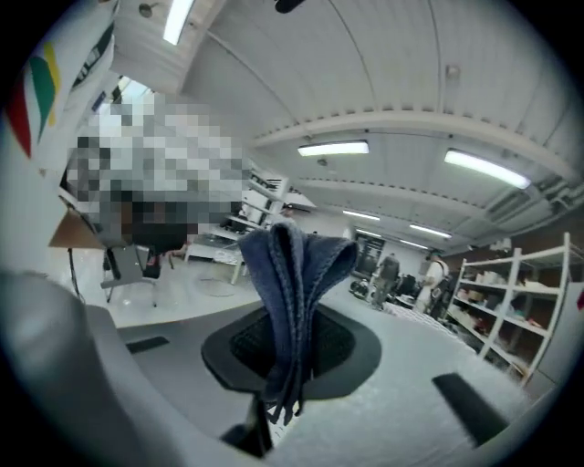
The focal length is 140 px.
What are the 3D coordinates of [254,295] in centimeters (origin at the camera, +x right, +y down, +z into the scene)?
(-62.5, 106.8, 202.1)

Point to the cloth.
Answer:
[294, 265]

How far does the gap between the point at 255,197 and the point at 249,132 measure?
142.71 inches

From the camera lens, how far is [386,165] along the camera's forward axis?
7.006 feet

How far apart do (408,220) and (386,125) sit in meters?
3.890

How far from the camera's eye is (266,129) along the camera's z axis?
235.8 cm

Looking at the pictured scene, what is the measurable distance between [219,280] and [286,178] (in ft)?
11.155

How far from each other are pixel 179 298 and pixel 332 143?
2.822m

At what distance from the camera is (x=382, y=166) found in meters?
2.201

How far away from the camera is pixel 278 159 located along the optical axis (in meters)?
3.447

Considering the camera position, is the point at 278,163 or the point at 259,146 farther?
the point at 278,163

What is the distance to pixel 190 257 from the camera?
2.233 metres

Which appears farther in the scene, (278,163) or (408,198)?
(278,163)

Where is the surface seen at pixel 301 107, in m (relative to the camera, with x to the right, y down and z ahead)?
(0.121, -1.793, 1.618)

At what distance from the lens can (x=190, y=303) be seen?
1227mm

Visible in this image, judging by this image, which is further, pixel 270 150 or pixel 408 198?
pixel 270 150

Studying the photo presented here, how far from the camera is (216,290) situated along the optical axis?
1.725 meters

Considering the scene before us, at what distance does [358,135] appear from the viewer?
1.774m
